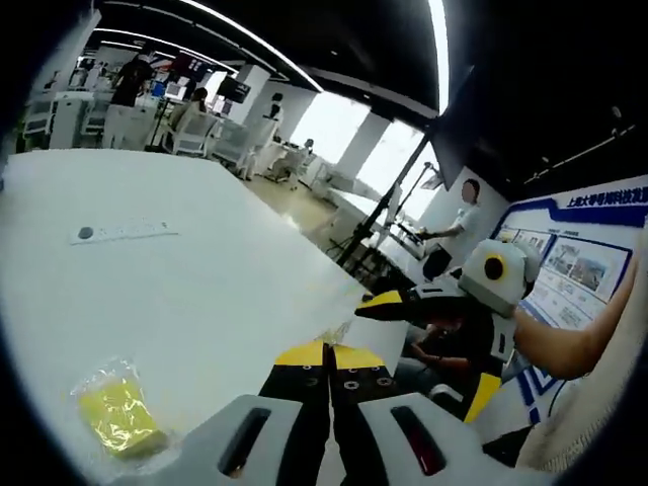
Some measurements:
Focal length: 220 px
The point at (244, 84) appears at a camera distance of 2.65 m.
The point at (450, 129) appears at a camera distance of 0.56 m.
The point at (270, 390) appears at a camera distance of 0.06 m.
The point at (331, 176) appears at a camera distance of 4.60 m.
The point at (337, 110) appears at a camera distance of 4.74 m.
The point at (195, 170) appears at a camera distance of 0.76 m.
